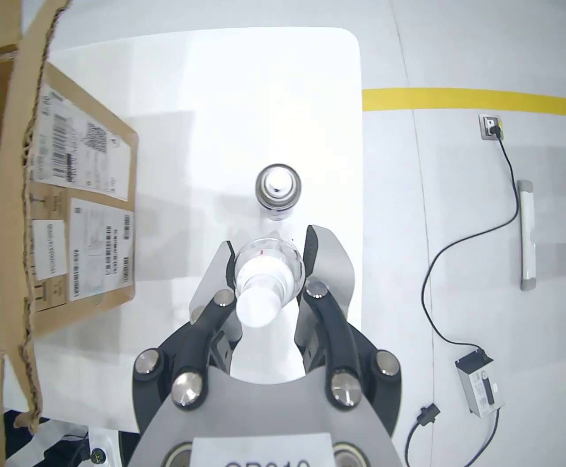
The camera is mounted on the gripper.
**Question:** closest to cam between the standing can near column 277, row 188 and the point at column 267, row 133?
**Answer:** standing can near column 277, row 188

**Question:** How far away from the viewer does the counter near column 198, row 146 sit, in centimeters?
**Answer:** 29.0

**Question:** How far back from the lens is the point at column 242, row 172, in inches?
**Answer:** 11.3

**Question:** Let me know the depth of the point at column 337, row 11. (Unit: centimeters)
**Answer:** 89.7

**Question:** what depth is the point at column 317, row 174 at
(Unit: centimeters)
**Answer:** 28.5

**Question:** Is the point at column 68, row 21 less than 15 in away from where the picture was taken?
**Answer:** no

